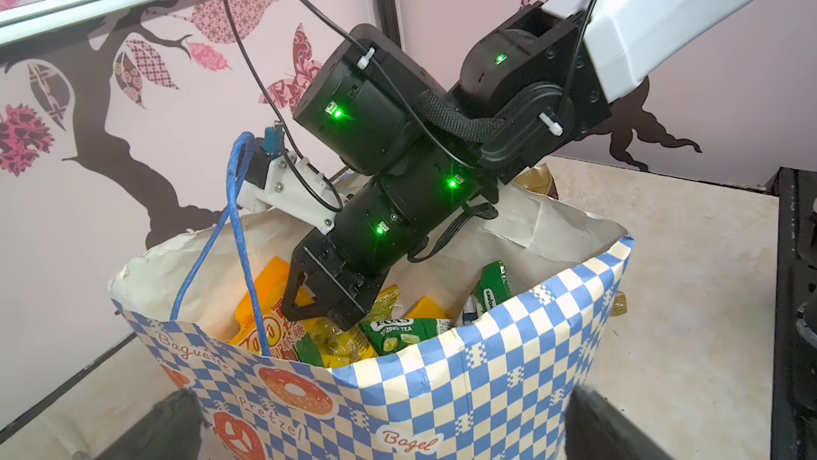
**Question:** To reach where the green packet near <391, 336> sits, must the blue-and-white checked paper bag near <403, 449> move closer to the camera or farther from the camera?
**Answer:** Farther

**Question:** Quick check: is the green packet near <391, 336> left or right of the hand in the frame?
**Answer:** Right

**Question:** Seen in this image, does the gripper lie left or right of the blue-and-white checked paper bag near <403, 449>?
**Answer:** Left

